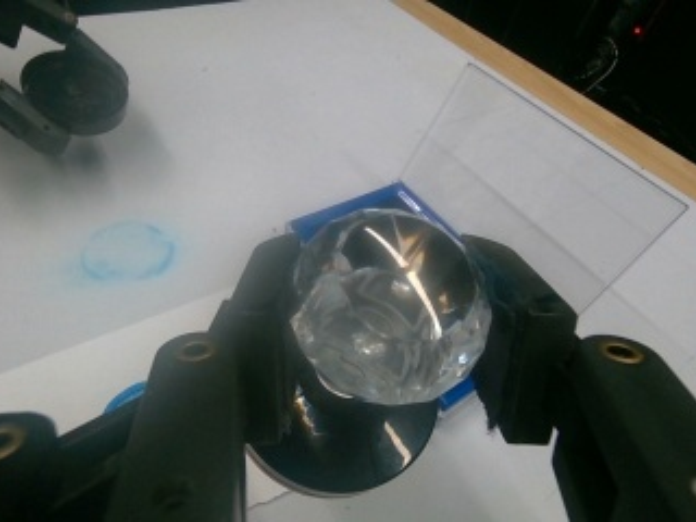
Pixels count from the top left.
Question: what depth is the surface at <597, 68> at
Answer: 173.3 centimetres.

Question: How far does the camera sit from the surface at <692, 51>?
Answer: 157.0 centimetres.

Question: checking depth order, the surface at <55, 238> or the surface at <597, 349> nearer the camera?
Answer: The surface at <597, 349>.

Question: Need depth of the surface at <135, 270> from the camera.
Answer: 25.2 centimetres.

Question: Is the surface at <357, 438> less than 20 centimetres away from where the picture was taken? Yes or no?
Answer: Yes.

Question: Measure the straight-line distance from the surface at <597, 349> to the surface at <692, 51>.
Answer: 199.2 centimetres.

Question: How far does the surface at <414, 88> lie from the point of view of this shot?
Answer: 43.2 centimetres.

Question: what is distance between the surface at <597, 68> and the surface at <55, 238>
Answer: 195.1 centimetres.

